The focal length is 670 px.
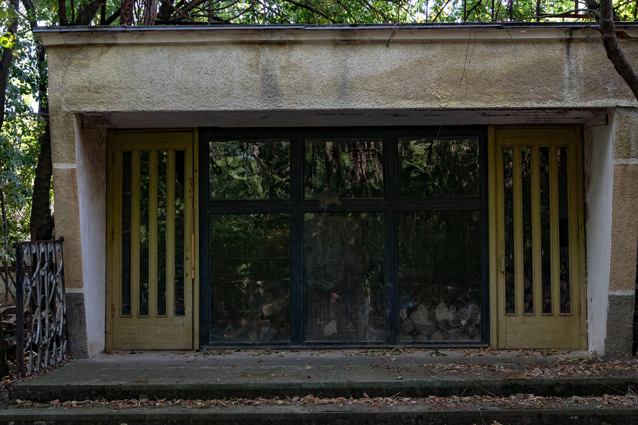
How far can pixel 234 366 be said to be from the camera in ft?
22.8

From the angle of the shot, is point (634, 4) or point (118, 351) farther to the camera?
point (634, 4)

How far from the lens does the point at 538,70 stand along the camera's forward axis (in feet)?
23.1

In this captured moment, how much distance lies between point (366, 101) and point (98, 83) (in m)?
2.84

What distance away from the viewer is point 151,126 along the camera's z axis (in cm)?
795

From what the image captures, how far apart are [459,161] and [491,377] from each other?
2787 mm

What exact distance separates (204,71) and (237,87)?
1.27ft

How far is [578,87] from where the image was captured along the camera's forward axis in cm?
704

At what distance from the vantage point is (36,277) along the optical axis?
21.6ft

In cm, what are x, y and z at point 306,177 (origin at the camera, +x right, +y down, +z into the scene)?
(-15, -43, 807)

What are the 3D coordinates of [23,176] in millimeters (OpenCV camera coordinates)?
(-5532, -672, 12414)

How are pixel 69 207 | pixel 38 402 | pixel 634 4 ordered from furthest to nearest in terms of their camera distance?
1. pixel 634 4
2. pixel 69 207
3. pixel 38 402

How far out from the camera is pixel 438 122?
25.8 feet

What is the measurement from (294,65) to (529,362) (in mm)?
3976

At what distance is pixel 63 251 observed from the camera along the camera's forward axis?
280 inches

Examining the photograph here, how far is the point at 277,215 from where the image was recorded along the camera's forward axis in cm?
804

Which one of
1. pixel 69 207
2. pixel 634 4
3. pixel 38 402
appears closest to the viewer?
pixel 38 402

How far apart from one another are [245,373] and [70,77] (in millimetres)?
3580

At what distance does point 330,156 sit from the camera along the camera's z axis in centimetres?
808

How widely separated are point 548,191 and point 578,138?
73 centimetres

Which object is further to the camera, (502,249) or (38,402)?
(502,249)

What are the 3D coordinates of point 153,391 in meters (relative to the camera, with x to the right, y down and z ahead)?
(-1.51, 1.63, 6.08)

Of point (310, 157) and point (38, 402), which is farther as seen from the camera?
point (310, 157)
